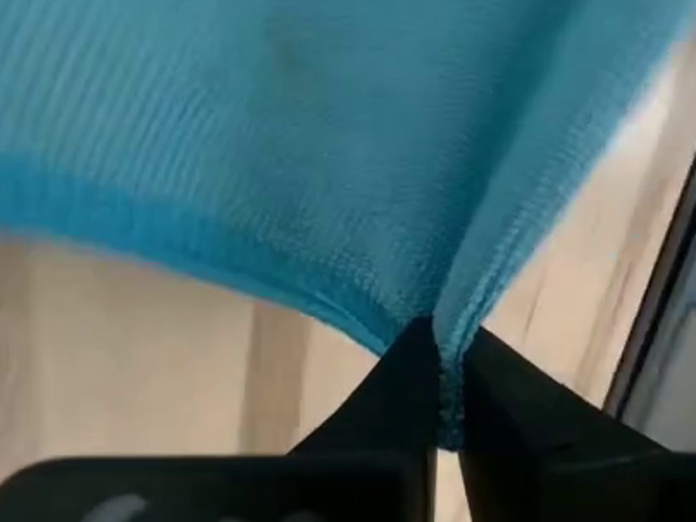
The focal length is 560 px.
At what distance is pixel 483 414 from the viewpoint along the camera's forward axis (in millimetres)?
77

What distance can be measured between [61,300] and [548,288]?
13.3 centimetres

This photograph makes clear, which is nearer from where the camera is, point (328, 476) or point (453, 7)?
point (328, 476)

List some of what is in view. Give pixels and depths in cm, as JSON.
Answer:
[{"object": "blue towel", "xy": [438, 314], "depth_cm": 10.4}]

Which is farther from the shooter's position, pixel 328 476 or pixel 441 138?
pixel 441 138

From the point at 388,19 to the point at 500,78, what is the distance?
28 millimetres

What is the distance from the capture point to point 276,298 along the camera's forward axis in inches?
4.95

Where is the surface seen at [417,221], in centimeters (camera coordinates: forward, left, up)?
(12.2, -1.6, 0.9)

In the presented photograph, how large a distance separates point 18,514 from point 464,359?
2.47 inches

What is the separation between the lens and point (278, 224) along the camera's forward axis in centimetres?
12.3

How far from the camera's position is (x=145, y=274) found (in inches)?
4.62

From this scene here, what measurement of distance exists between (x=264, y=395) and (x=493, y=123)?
0.283 ft

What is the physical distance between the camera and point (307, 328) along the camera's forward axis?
139 millimetres

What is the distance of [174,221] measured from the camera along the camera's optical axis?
116 millimetres

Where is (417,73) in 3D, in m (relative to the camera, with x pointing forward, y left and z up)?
(0.121, -0.015, 0.041)

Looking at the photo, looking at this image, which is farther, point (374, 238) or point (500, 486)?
point (374, 238)

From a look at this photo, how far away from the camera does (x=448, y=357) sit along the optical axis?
0.088 metres

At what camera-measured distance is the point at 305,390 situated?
14.7cm
